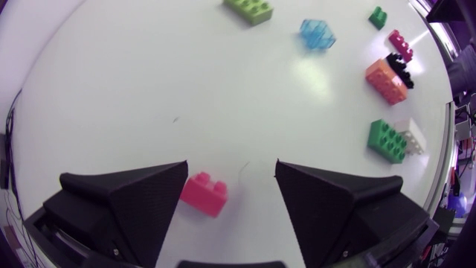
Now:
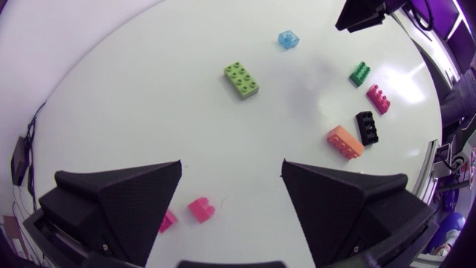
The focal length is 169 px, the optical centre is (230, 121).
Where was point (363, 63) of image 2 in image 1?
[379, 8]
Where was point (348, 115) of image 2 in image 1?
[377, 56]
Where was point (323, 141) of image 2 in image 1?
[362, 81]
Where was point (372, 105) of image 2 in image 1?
[396, 50]
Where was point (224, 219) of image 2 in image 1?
[243, 206]
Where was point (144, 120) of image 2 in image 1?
[116, 68]
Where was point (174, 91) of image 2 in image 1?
[156, 27]
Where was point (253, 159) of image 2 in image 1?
[281, 102]
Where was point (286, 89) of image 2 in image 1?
[306, 18]
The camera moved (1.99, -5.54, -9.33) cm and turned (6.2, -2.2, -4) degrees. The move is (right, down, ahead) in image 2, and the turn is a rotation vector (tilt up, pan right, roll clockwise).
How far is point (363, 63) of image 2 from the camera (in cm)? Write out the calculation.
Same point in image 1: (379, 8)
Lens distortion: too large to triangulate
Estimated depth ≈ 27.6 cm
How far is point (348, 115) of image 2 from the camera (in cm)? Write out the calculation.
Same point in image 1: (377, 56)
Lens distortion: too large to triangulate
Estimated depth ≈ 26.4 cm
